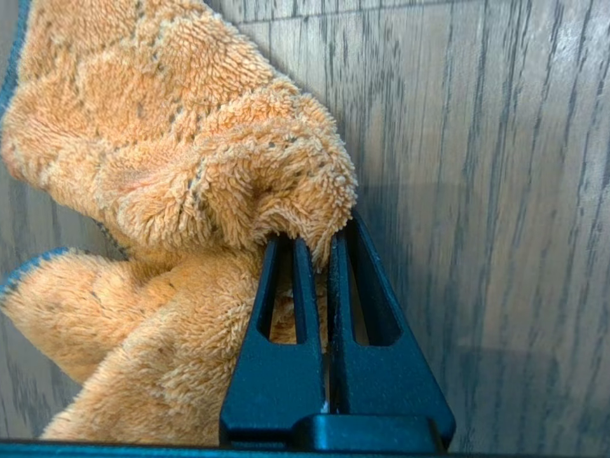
From the lens, pixel [21, 295] is about 144 mm away.
From the lens, pixel [593, 204] is about 123 mm away.
From the lens, pixel [98, 53] is about 131 mm away.
From the lens, pixel [607, 302] is about 132 mm away.
From the lens, pixel [383, 66] is about 126 mm away.
From the lens, pixel [122, 119] is about 134 mm away.
The picture puts pixel [323, 31] at a depth of 128 mm.
The actual distance between pixel [383, 66] and pixel [98, 53] is close to 92 mm.
